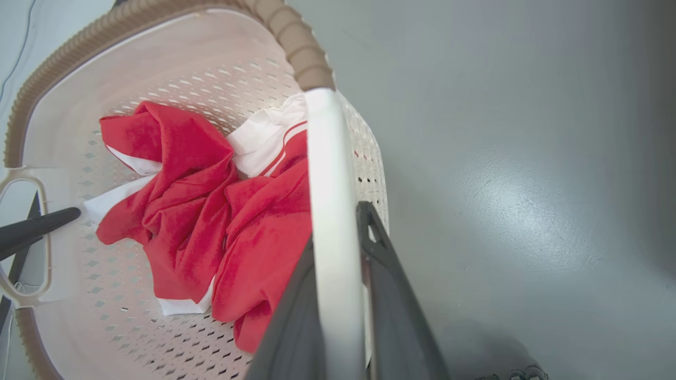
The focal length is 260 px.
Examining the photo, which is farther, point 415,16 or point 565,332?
point 415,16

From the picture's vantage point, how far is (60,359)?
0.171 m

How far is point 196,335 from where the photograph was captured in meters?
0.221

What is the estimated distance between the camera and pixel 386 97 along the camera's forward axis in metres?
0.217

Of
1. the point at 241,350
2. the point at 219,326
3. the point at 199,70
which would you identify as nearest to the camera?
the point at 199,70

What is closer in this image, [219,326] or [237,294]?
[237,294]

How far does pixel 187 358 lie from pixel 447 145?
0.842ft

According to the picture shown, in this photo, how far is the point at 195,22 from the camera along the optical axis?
0.110 meters

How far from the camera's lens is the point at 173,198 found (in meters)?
0.209

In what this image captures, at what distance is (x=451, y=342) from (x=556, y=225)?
0.376 feet

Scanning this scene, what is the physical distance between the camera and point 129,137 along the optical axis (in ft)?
0.660

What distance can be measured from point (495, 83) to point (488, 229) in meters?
0.107

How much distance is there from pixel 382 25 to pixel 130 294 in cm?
33.8

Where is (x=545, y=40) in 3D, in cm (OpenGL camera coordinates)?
(14.6, 10.4, -17.4)

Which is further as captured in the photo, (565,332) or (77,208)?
(77,208)

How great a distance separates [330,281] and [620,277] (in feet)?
0.682

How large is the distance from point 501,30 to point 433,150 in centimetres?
9.9

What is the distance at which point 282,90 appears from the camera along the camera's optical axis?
170mm

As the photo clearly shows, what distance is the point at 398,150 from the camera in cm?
21.3

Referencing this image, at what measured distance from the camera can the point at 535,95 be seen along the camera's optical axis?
0.176 meters

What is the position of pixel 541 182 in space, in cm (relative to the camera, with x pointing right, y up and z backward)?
(14.0, 0.4, -17.5)

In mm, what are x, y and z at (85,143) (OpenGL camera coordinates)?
(-203, 37, -201)

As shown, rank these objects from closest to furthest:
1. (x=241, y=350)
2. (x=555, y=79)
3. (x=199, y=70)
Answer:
1. (x=199, y=70)
2. (x=555, y=79)
3. (x=241, y=350)
